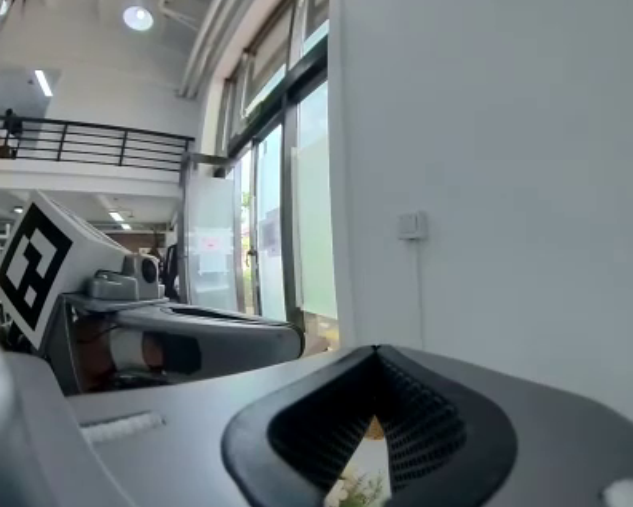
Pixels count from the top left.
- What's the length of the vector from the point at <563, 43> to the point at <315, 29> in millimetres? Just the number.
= 2341
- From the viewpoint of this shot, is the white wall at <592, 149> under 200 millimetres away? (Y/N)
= N
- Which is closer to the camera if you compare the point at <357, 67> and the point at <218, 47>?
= point at <357, 67>
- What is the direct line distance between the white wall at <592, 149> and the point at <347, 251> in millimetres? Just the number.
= 867
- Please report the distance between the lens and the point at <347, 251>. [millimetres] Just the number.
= 979
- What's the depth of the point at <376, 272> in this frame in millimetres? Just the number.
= 869
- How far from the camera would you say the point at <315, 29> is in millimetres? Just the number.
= 1816
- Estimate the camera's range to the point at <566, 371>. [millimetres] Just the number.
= 364
